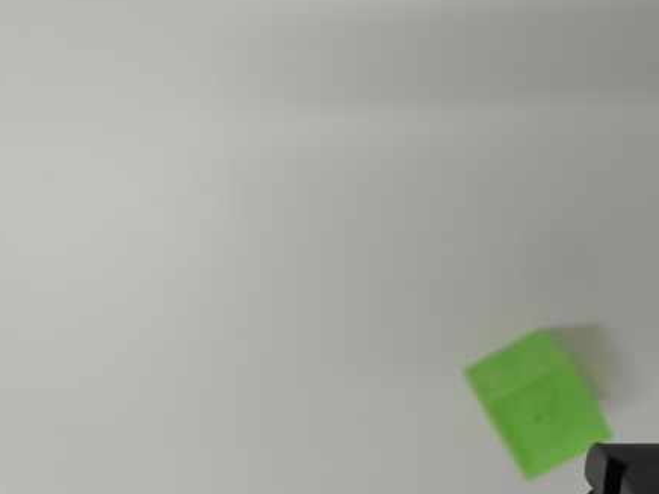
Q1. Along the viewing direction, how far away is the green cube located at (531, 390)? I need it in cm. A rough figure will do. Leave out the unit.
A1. 42

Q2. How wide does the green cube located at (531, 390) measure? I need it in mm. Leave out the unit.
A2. 54

